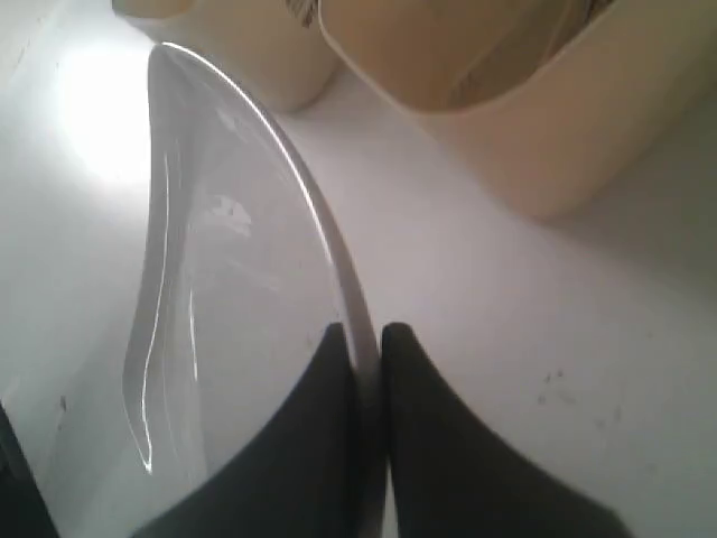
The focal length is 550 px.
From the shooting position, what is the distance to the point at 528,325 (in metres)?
0.355

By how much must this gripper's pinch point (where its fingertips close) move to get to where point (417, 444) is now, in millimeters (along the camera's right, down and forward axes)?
(9, -3, -39)

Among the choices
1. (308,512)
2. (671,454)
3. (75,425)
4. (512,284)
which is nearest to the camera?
(308,512)

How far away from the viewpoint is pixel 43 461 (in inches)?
20.66

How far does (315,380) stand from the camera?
0.102 metres

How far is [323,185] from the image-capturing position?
0.503m

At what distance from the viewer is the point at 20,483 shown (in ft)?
1.675

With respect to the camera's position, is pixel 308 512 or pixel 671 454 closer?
pixel 308 512

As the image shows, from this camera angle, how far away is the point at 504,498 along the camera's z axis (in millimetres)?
69

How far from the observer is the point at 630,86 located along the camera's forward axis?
0.928 feet

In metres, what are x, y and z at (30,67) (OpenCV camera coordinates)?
(-0.588, -0.322, 1.005)

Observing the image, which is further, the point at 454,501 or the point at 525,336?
the point at 525,336

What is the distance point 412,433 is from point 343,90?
49.5 centimetres

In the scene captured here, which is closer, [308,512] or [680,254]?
[308,512]

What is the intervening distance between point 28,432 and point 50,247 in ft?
0.772

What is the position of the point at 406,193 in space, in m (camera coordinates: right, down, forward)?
(0.040, -0.043, 0.452)

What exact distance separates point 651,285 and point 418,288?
0.151m

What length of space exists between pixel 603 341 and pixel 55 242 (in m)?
0.637

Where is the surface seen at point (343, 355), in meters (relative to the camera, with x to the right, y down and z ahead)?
(-0.003, 0.023, 0.113)

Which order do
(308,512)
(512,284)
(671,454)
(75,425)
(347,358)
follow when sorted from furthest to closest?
(75,425) > (512,284) > (671,454) > (347,358) > (308,512)

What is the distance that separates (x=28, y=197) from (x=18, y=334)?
0.754 ft

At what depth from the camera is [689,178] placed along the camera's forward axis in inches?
13.57

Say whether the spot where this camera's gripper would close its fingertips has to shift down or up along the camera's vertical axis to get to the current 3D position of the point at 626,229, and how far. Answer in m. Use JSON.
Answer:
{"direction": "up", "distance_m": 0.043}

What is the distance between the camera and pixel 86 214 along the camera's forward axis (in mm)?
682

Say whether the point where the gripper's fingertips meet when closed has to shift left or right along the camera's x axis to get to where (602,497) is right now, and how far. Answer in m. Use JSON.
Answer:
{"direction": "right", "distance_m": 0.131}

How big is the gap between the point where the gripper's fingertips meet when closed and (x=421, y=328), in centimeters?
27.7

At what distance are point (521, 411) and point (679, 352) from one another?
93 millimetres
